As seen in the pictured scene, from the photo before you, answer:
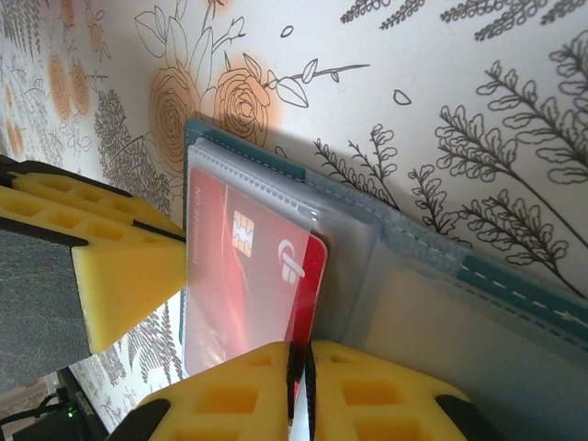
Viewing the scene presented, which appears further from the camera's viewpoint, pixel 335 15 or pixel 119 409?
pixel 119 409

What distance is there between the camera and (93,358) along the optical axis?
33.0cm

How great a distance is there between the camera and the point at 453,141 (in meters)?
0.07

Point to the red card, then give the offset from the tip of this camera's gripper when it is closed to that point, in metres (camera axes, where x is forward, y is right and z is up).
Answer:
(247, 277), offset (0.003, -0.014, 0.020)

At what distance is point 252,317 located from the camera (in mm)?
99

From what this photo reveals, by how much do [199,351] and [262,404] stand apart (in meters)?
0.07

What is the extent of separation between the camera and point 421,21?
0.07 meters

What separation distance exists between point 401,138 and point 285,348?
5.3cm

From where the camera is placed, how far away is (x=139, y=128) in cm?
15.7

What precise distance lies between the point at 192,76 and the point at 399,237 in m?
0.09

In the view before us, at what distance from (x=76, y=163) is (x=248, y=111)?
18.6 centimetres

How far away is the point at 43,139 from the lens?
0.28 metres

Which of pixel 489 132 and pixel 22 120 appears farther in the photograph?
pixel 22 120

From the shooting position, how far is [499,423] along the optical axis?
0.229ft

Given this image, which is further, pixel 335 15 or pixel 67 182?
pixel 67 182

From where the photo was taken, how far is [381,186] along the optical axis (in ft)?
0.26

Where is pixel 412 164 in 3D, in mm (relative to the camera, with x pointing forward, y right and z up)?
(73, 23, 11)

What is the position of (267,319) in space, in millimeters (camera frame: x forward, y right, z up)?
(94, -8, -26)
